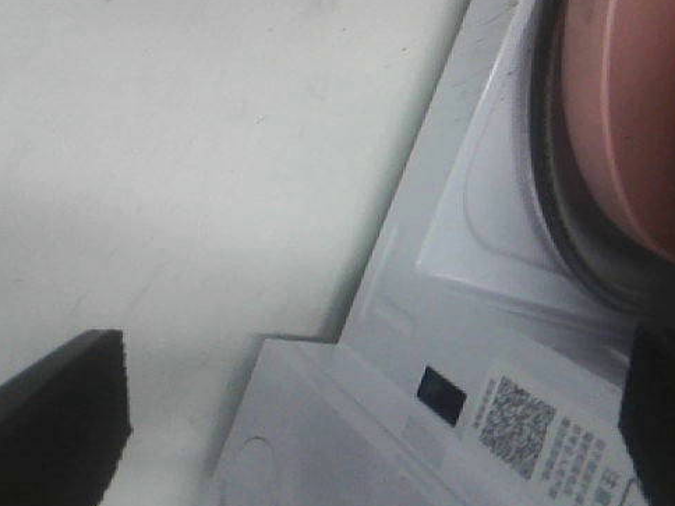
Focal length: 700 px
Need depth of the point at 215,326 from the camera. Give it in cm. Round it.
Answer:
29 cm
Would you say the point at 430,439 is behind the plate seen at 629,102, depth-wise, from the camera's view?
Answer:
no
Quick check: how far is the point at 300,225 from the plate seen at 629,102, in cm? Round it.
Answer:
15 cm
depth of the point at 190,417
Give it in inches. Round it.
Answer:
12 in
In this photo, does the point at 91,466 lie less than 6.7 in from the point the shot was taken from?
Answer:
yes
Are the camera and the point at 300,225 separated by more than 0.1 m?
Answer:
yes
